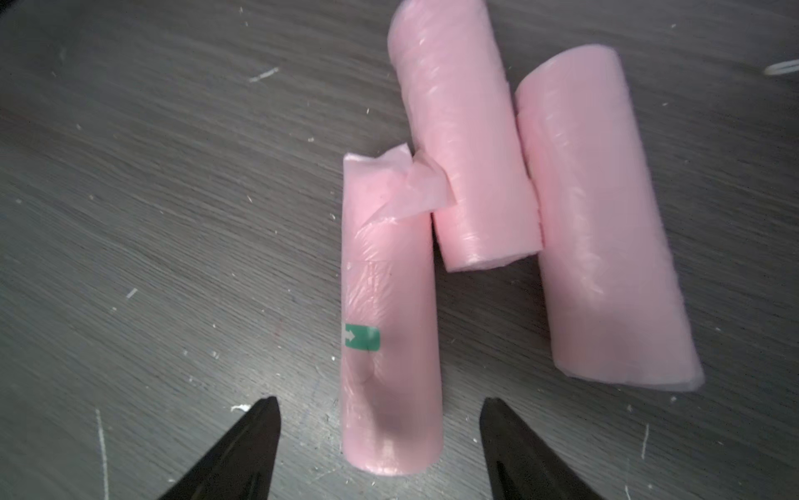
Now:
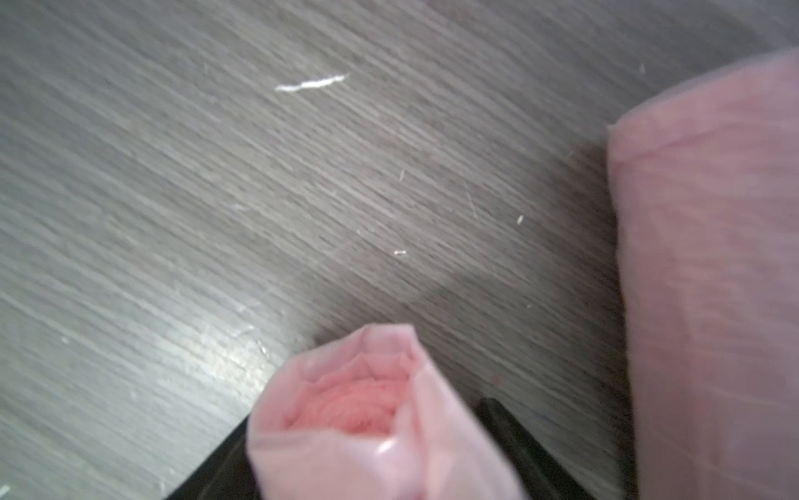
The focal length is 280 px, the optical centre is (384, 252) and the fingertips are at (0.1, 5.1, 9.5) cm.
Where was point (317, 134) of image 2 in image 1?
[268, 95]
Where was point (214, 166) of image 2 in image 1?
[224, 120]
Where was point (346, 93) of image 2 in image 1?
[279, 75]
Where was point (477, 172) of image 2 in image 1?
[344, 94]
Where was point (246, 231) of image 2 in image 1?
[239, 145]
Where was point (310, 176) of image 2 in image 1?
[266, 114]
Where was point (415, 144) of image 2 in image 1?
[313, 89]
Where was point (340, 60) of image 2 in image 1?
[276, 62]
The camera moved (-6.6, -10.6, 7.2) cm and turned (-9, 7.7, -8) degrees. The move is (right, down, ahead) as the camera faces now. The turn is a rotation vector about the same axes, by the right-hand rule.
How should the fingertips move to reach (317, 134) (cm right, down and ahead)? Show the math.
Match in image 1: (268, 95)
Lens distortion: small, but non-square pixels can throw off triangulation
Estimated depth ≈ 9.3 cm
Right of the camera ≈ -2.2 cm
Down from the camera ≈ -3.7 cm
From the fingertips = (right, down, depth) - fingertips = (-2.2, -3.7, 9.3) - (0.1, 5.1, 9.5) = (-2.3, -8.8, -0.2) cm
Between the fingers? no
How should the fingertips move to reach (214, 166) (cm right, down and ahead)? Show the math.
Match in image 1: (224, 120)
Lens distortion: small, but non-square pixels can throw off triangulation
Estimated depth ≈ 9.4 cm
Right of the camera ≈ -5.7 cm
Down from the camera ≈ -2.7 cm
From the fingertips = (right, down, depth) - fingertips = (-5.7, -2.7, 9.4) - (0.1, 5.1, 9.5) = (-5.8, -7.8, -0.1) cm
Between the fingers? no
